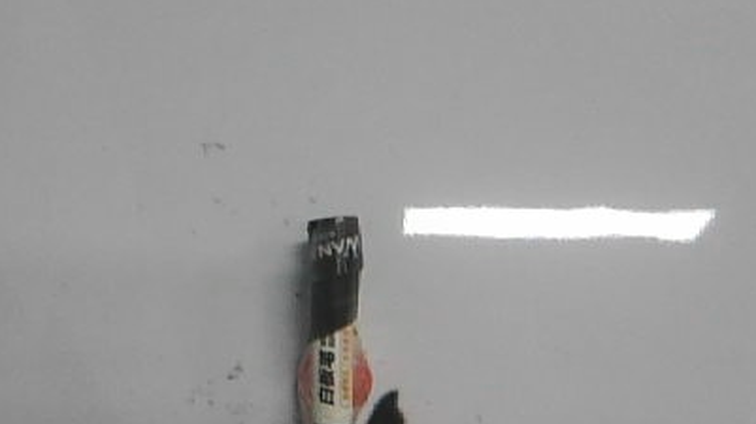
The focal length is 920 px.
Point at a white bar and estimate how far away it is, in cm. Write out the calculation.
Position in the image: (581, 223)
Edge pixels: (404, 221), (705, 225)
Size in the image = √((705 - 404)² + (225 - 221)²) = 301 px
Actual size ≈ 12.1 cm
Depth = focal length · actual size / size in the image = 920 · 12.1 / 301 = 37.0 cm
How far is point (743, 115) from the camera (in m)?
0.369
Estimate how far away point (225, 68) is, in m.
0.364
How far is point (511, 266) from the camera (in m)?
0.374
